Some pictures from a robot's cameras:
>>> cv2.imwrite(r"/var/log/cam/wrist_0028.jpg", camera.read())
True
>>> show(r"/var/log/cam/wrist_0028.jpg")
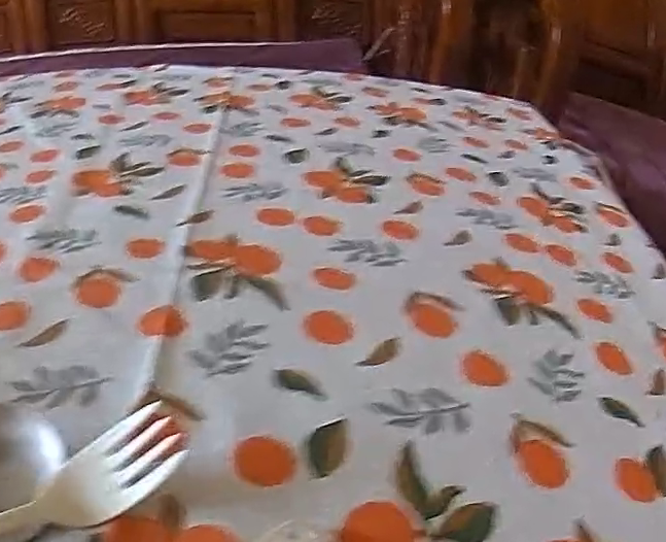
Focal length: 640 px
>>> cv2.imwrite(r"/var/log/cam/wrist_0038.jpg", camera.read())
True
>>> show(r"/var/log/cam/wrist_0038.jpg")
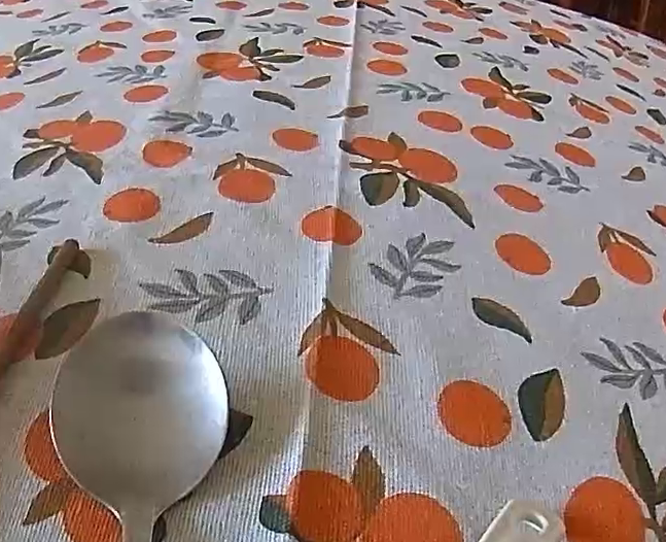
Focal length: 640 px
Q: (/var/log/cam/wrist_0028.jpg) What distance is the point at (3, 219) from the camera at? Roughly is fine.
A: Approx. 32 cm
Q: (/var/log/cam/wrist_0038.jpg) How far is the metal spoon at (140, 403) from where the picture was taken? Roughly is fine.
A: Approx. 14 cm
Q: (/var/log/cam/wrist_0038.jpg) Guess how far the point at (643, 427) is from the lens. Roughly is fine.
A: Approx. 17 cm
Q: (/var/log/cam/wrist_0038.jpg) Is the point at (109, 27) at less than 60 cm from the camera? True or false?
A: True
